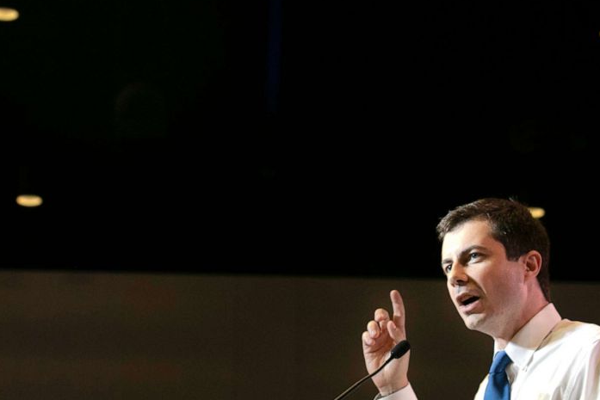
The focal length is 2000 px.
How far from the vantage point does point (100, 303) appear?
684 centimetres

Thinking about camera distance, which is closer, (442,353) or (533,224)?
(533,224)

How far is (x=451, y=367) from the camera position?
677 centimetres

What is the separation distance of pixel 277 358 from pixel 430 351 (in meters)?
0.53

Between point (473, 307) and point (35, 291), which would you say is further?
point (35, 291)

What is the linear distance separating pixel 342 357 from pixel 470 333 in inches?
17.6

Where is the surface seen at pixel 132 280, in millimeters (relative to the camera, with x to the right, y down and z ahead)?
(-578, 277, 6927)

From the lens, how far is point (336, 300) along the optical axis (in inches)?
271

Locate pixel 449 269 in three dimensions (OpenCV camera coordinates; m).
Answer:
(0.26, 0.12, 3.44)

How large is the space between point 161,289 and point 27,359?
52 cm

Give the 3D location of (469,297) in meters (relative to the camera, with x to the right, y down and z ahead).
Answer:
(0.29, 0.16, 3.37)

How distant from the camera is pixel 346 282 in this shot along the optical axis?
6.92m

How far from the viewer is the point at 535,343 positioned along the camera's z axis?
11.0 ft

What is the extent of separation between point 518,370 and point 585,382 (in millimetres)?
403

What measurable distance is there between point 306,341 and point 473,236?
345cm

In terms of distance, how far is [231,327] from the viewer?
6.88 meters

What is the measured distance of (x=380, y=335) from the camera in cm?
364

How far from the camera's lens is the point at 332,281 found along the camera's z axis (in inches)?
272

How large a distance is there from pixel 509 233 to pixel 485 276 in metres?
0.11

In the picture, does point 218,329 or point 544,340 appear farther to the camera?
point 218,329

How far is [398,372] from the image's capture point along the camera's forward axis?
12.1 ft
